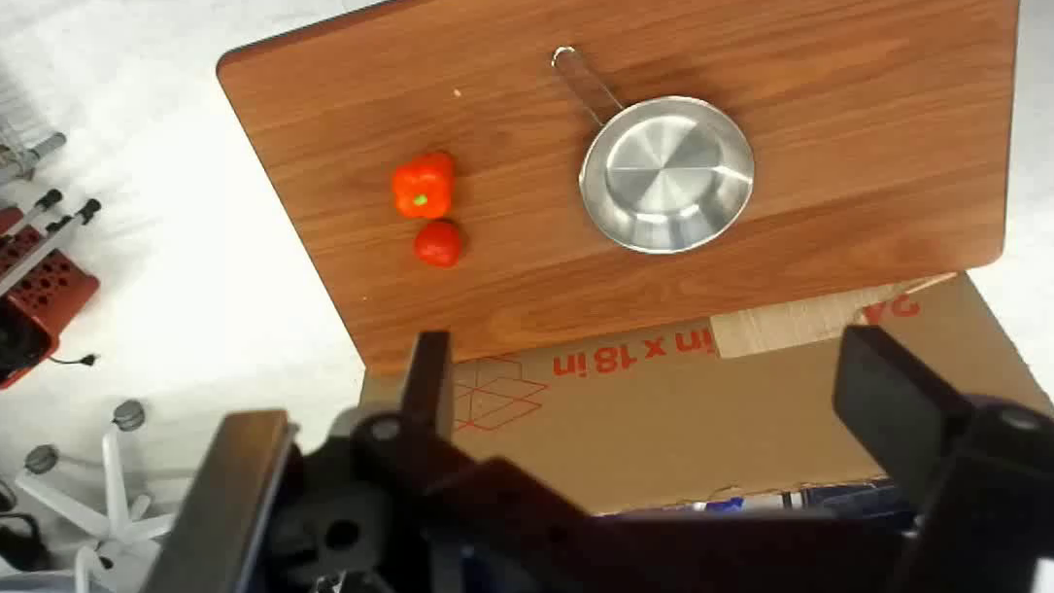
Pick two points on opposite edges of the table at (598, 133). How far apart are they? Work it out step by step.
Physical span ≈ 59.5 cm
Opposite edges: (276, 191), (1014, 60)
Span in the image = sqrt((1014 - 276)^2 + (191 - 60)^2) = 750 px
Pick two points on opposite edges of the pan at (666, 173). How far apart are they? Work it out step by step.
Physical span ≈ 12.1 cm
Opposite edges: (606, 236), (662, 97)
Span in the image = sqrt((662 - 606)^2 + (236 - 97)^2) = 150 px
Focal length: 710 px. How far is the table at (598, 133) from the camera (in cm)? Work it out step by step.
Distance = focal length * physical span / span in the image = 710 * 59.5 / 750 = 56.3 cm
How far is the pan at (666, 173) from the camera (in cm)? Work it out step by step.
Distance = focal length * physical span / span in the image = 710 * 12.1 / 150 = 57.3 cm
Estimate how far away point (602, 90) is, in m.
0.559
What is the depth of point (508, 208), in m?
0.623
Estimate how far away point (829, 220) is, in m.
0.604
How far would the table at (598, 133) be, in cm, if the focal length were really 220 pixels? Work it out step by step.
Distance = focal length * physical span / span in the image = 220 * 59.5 / 750 = 17.5 cm
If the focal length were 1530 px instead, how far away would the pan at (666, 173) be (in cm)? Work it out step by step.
Distance = focal length * physical span / span in the image = 1530 * 12.1 / 150 = 123.4 cm
